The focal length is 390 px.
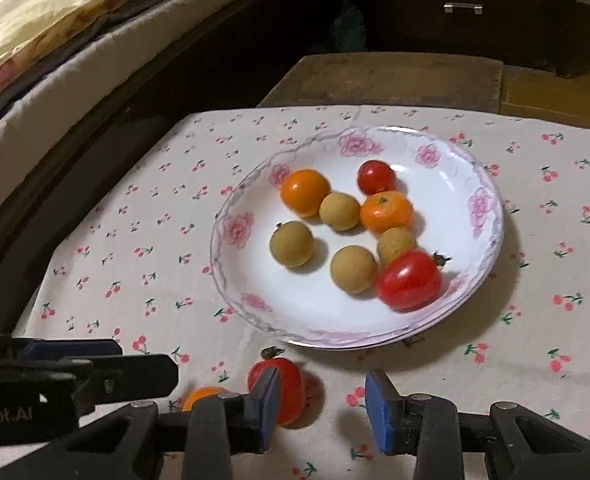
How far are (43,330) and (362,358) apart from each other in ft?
0.910

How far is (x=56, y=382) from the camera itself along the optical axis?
0.092m

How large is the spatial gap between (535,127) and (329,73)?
0.275m

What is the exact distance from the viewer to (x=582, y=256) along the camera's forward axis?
0.677 ft

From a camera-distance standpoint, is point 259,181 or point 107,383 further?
point 259,181

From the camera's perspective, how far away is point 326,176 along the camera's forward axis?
0.999ft

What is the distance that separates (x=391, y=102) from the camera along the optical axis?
0.395 metres

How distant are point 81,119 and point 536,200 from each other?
45.2cm

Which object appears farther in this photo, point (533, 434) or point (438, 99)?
point (438, 99)

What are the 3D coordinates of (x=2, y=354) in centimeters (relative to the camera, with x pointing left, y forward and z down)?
(14.3, 14.7, 5.0)

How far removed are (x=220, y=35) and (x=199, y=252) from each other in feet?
1.330

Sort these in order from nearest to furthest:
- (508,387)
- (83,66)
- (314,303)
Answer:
(508,387)
(314,303)
(83,66)

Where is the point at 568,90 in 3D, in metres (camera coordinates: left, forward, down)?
(-0.650, 0.744, -0.388)

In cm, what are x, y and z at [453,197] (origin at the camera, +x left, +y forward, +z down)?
(-10.6, 25.2, -3.1)

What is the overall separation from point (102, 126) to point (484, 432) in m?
0.467

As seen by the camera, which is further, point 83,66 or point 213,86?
point 213,86

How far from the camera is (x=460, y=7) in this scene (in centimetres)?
78.8

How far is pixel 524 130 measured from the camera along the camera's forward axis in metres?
0.289

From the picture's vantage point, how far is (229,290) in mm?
233

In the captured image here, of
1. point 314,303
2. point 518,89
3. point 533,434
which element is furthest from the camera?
point 518,89

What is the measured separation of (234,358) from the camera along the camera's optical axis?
0.778ft

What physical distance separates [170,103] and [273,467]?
1.473 feet

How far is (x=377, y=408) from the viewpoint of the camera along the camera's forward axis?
0.104m
